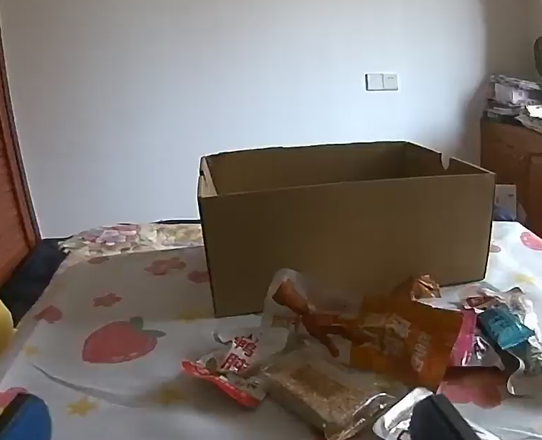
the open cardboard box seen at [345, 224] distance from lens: 409 millimeters
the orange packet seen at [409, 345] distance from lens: 299 millimeters
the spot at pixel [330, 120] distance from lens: 2171 millimeters
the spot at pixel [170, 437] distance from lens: 267 millimeters
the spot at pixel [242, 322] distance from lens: 412 millimeters
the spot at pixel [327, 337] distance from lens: 343 millimeters
